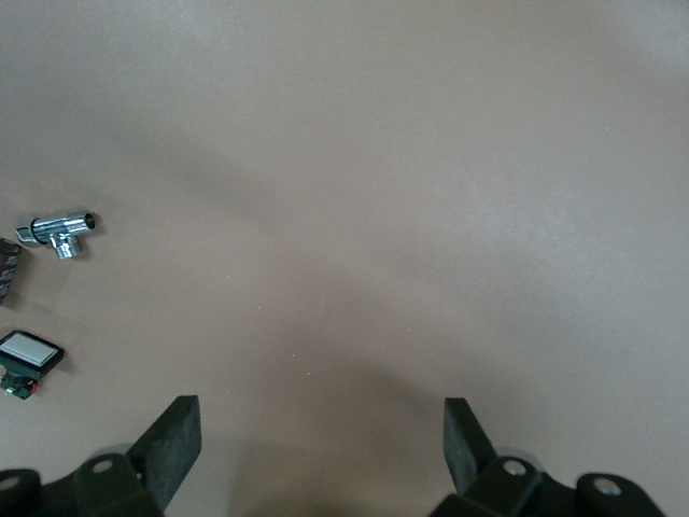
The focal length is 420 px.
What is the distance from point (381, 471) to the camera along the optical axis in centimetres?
46.1

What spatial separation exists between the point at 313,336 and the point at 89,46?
0.313 metres

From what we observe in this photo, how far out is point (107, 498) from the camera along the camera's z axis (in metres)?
0.091

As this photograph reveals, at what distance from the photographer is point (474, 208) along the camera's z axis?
15.01 inches

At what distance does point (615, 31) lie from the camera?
0.343 meters

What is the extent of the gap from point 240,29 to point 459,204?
236 millimetres

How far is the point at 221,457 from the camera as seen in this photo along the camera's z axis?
0.449 m

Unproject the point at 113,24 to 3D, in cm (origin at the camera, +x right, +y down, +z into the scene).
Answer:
(-18.8, -19.1, 33.1)

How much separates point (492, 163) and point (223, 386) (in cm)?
33.8

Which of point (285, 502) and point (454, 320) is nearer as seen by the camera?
point (454, 320)

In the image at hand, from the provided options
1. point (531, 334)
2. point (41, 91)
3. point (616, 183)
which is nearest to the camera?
point (41, 91)

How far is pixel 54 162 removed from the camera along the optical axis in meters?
0.359

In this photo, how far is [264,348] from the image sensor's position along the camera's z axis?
41.4 centimetres

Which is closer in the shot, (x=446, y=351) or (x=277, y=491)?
(x=446, y=351)

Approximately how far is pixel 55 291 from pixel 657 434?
2.113 ft

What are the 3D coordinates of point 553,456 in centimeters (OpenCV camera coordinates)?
(23.0, 21.6, 46.2)

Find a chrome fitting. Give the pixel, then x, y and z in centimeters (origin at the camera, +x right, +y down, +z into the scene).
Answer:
(60, 233), at (-24.9, -2.6, 35.9)

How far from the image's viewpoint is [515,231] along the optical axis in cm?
38.8
